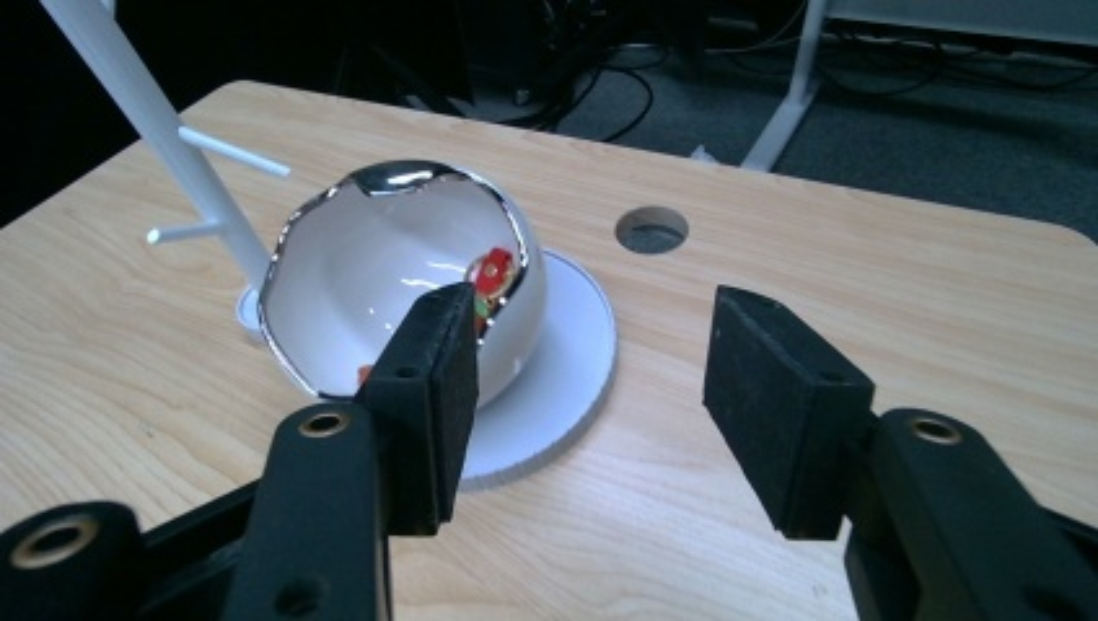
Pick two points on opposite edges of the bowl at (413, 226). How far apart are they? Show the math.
True size ≈ 13.7 cm
Edges: (268, 274), (545, 287)
Size in pixels = √((545 - 268)² + (287 - 274)²) = 277 px
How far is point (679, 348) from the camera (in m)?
0.321
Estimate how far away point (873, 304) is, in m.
0.323
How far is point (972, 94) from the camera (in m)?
1.495
